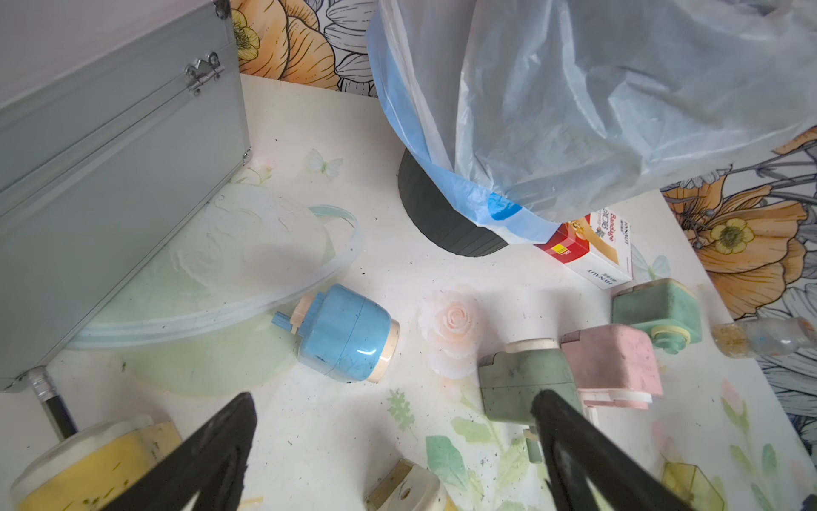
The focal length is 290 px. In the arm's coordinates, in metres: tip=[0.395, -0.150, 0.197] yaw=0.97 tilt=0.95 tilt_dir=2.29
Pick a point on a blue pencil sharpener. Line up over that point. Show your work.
Blue pencil sharpener: at (347, 328)
Going straight down, the gripper lands at: (330, 398)
Gap right in the picture ≈ -0.002 m
Gap up in the picture ≈ 0.044 m
Picture right, in the arm's axes = (cos(yaw), sin(yaw)) = (cos(0.97), sin(0.97)) = (0.565, 0.825)
Picture up, in the arm's axes = (-sin(yaw), cos(yaw)) = (-0.825, 0.565)
Move = gap right × picture right + gap up × picture up = -0.002 × (0.565, 0.825) + 0.044 × (-0.825, 0.565) = (-0.037, 0.023) m
Target = tip + move = (0.395, -0.150) + (-0.037, 0.023) = (0.358, -0.127) m
Distance to move = √((-0.037)² + 0.023²) = 0.044 m
Lined up before moving (within 0.02 m)? 0.044 ≥ 0.02, so no
